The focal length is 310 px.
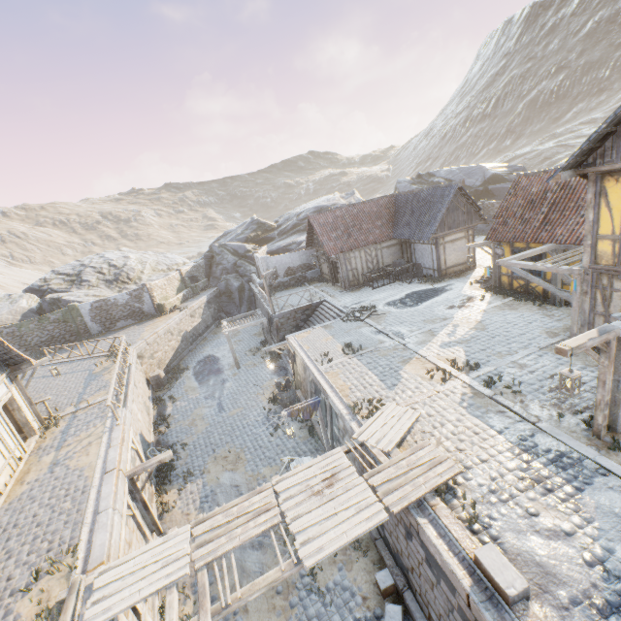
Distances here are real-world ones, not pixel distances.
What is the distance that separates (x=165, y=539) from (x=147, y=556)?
44 cm

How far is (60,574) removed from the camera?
736 cm

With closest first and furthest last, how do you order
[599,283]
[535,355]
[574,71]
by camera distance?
[599,283]
[535,355]
[574,71]

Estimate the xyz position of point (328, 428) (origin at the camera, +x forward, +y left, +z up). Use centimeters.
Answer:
(1277, -74, -485)

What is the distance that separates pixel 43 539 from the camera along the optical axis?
840cm

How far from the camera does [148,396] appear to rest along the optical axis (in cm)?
2095

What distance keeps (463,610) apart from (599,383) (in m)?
5.66

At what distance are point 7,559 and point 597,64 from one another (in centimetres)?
11576

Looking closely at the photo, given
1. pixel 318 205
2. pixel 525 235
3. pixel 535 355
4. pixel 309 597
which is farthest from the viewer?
pixel 318 205

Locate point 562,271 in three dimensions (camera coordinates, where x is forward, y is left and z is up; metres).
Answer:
(10.84, -8.79, 1.37)

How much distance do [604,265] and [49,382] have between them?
2791 cm

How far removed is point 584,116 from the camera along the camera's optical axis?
6694 centimetres

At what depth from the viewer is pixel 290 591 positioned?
8.89 metres

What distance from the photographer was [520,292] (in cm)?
1619

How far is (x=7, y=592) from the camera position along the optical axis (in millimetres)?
7242

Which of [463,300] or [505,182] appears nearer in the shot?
[463,300]

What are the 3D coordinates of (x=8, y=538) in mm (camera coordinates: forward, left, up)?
(8719, 8487, -6389)

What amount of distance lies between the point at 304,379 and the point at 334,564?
8.14 metres

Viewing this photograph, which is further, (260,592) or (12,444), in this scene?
(12,444)

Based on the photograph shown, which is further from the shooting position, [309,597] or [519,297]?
[519,297]

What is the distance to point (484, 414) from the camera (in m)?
9.12

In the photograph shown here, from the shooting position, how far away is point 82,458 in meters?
11.4

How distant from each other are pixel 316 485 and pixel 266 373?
13.9 meters
